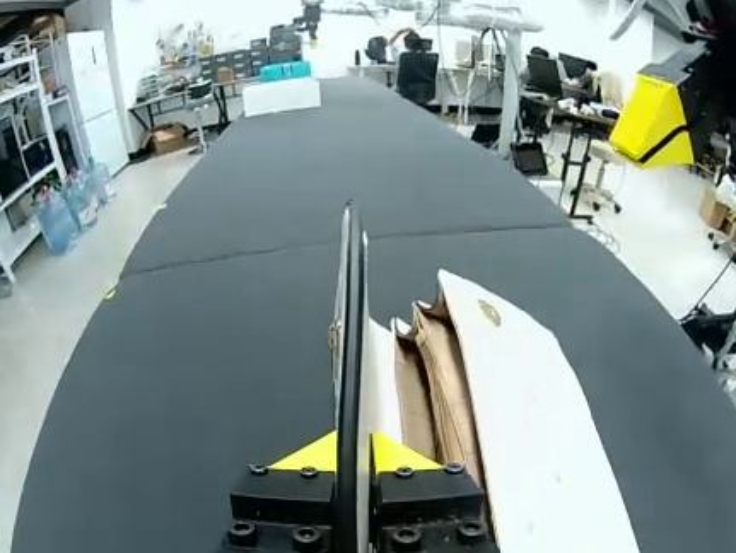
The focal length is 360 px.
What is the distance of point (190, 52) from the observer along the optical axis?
12.827 feet

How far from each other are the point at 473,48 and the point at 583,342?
5.247m

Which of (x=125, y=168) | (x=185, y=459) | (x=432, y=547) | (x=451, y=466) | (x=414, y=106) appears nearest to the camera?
(x=432, y=547)

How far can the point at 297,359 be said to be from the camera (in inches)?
11.88

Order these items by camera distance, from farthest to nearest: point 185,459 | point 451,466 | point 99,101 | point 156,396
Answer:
point 99,101 > point 156,396 > point 185,459 > point 451,466

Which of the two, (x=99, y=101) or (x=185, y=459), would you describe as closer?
(x=185, y=459)

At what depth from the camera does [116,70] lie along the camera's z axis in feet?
10.694

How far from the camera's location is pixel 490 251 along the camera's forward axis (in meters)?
0.433

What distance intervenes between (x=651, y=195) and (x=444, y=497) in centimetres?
398.2

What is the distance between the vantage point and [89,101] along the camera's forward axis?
2883 millimetres

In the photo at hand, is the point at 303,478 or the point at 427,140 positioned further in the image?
the point at 427,140

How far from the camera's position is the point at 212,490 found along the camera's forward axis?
0.661ft

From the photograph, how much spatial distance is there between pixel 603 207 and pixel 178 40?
5445 mm

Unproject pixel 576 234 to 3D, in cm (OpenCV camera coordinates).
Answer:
(31.0, -6.8, 47.4)

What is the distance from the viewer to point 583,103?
1.729 m

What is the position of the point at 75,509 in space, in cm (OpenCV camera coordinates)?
(-22.9, 17.6, 16.6)

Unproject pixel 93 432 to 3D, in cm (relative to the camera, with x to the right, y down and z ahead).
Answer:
(-24.3, 13.2, 22.8)

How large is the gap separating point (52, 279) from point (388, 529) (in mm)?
2887

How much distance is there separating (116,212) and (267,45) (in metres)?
2.929

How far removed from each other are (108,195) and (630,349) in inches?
155.76

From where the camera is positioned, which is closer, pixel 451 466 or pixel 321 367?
pixel 451 466

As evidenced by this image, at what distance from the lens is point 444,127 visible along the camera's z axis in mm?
985

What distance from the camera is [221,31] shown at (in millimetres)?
3839
